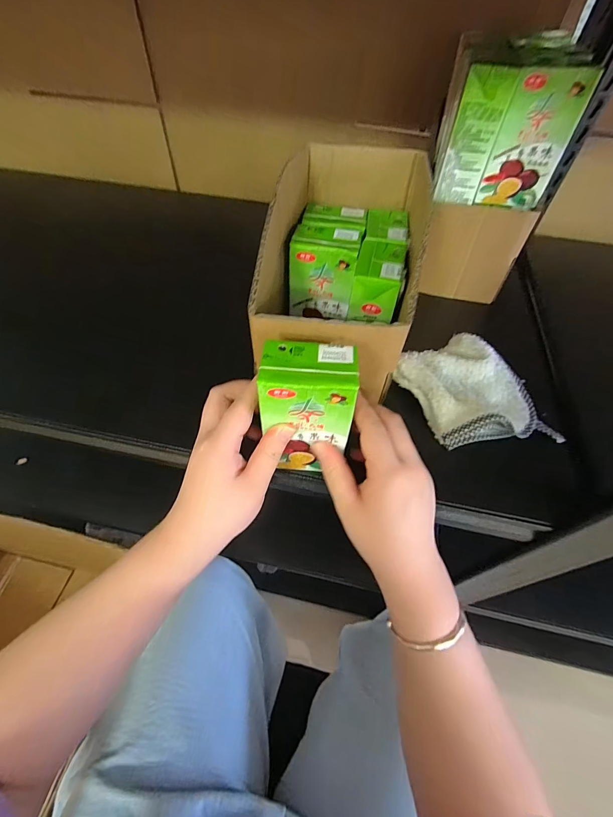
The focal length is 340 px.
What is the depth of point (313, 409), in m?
0.236
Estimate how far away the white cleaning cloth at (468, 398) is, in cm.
32.2
